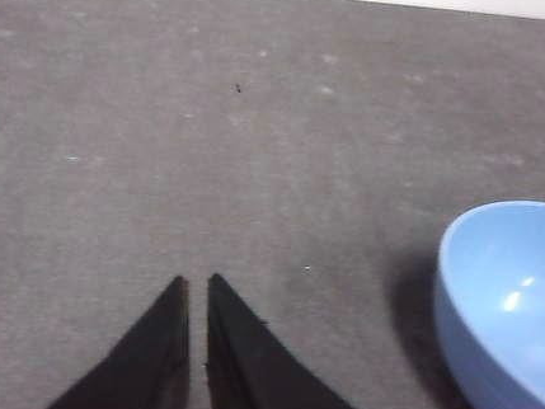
In its own frame, the gripper should go toward the blue bowl located at (524, 319) by 6.2 inches to the right and 4.1 inches down.
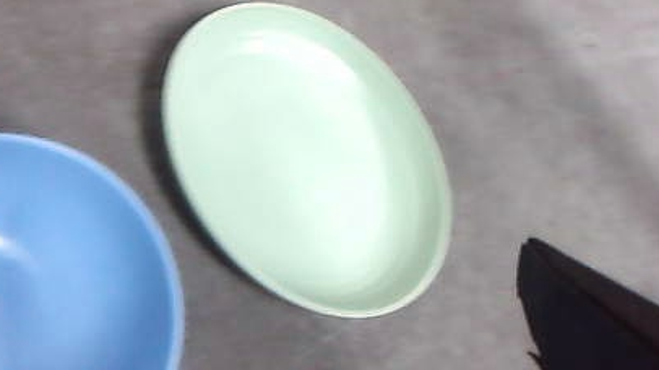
In its own frame, the gripper should go toward the bowl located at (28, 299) by 3.8 inches to the left and 5.1 inches down.
